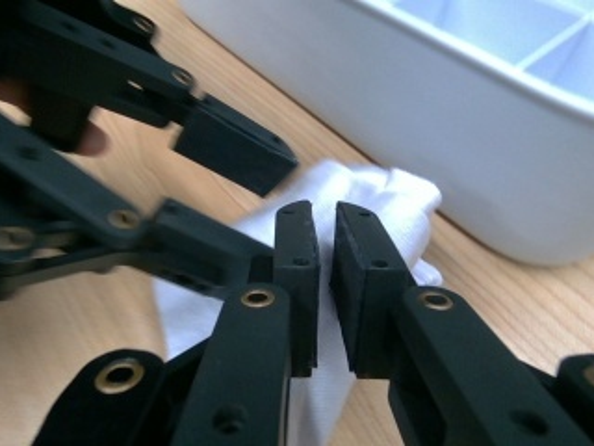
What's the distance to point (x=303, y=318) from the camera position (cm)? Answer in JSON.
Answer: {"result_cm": 7.8}
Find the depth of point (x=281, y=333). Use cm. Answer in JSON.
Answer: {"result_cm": 6.0}
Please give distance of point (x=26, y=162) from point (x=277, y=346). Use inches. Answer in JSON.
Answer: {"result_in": 2.6}
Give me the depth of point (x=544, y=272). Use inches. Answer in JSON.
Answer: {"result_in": 6.3}
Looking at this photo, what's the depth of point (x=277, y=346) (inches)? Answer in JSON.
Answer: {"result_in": 2.3}
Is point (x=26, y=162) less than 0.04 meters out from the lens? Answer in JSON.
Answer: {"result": false}
